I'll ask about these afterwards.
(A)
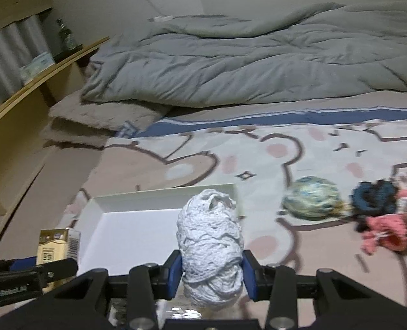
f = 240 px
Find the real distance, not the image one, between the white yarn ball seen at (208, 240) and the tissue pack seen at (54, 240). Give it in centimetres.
19.3 cm
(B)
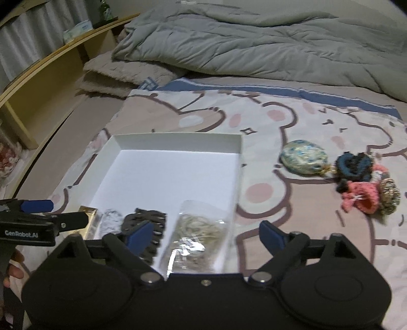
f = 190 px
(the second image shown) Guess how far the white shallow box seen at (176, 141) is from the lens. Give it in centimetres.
About 39.2 cm from the camera.
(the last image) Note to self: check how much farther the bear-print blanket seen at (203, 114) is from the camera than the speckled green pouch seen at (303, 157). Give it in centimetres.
Just about 16.0 cm.
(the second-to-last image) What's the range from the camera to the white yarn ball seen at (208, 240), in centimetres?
12.6 cm or so.
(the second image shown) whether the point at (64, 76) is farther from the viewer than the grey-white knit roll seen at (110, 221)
yes
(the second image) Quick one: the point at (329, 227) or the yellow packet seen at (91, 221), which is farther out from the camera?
I think the yellow packet seen at (91, 221).
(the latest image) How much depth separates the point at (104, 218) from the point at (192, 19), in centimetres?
Something like 35.7 cm.
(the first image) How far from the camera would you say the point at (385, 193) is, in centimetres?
27.6 cm or so.
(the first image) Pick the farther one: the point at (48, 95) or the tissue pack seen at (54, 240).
I'd go with the point at (48, 95).
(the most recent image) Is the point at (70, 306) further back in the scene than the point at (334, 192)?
no
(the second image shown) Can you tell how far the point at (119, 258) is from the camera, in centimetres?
The depth is 6.4 cm.
